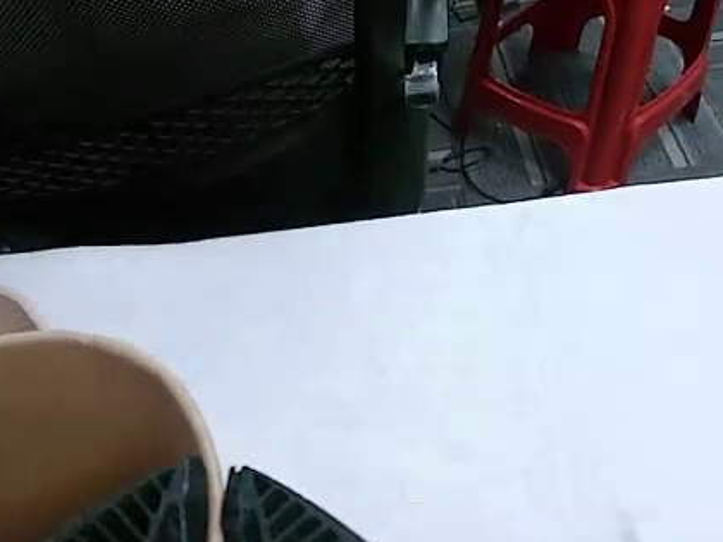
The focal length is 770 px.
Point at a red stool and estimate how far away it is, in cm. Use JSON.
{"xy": [610, 45], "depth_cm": 111.5}
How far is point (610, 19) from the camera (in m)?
1.095
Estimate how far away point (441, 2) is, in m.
0.645
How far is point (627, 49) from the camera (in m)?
1.103
